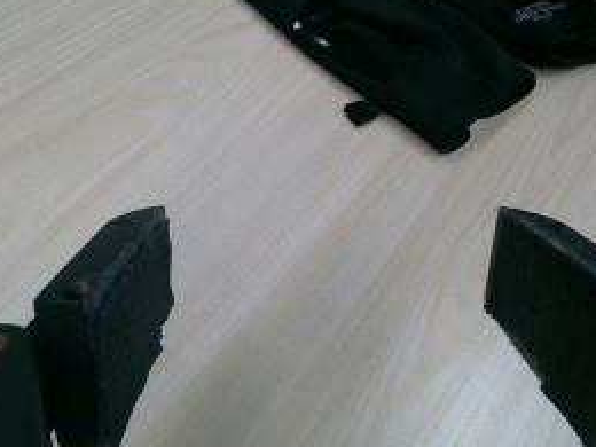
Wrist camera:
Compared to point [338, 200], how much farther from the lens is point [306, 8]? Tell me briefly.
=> About 0.051 meters further away.
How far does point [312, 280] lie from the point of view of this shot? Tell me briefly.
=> I'd say 0.206 meters.
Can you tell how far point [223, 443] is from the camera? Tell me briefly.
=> Roughly 0.170 meters.
